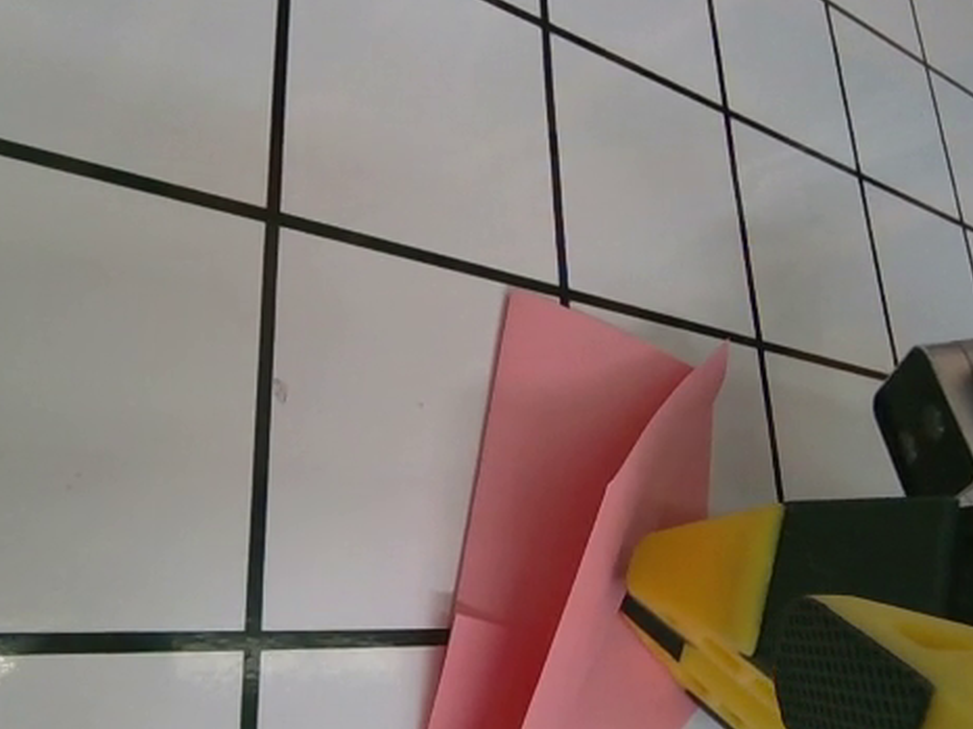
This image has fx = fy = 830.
Should the hand be moved left or right to match up with the paper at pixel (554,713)?
Answer: right
Still short of the paper after the jaws advance 20 cm straight ahead? (yes/no)
Answer: no
